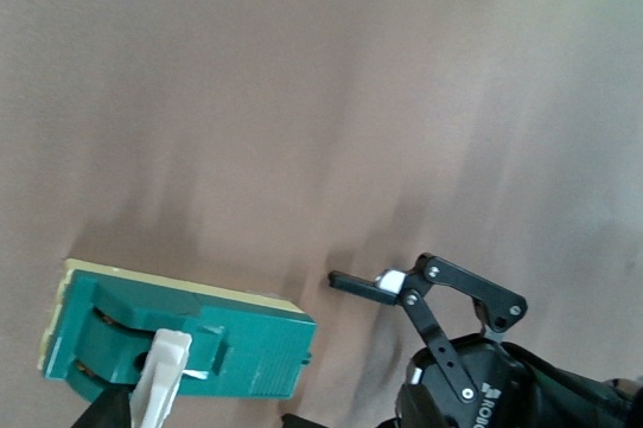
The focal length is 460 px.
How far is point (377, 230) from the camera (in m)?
0.284
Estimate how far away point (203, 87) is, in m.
0.209
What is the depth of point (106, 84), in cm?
18.8
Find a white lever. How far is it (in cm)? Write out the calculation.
Pixel: (158, 384)
Endpoints: (138, 383), (174, 397)
Apparent span = √((174 − 138)² + (397 − 383)²) = 39 px
Physical span ≈ 1.3 cm
Distance = focal length × physical span ÷ apparent span = 460 × 1.3 ÷ 39 = 15.3 cm
